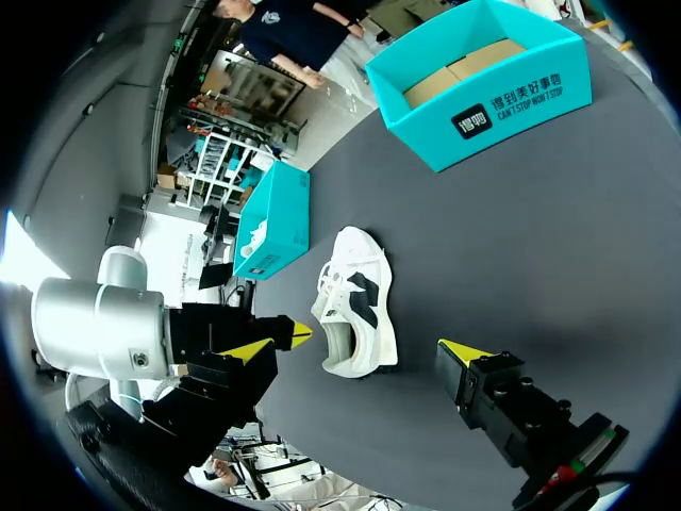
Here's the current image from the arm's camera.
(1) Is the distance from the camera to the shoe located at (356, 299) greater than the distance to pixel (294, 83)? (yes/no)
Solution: no
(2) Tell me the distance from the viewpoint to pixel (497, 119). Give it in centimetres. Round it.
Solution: 23 cm
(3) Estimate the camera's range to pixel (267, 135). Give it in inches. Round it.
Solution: 109 in
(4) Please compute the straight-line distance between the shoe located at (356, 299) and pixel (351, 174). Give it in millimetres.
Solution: 353 mm
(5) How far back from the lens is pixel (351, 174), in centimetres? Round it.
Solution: 56 cm
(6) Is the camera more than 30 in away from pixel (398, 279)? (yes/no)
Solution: no
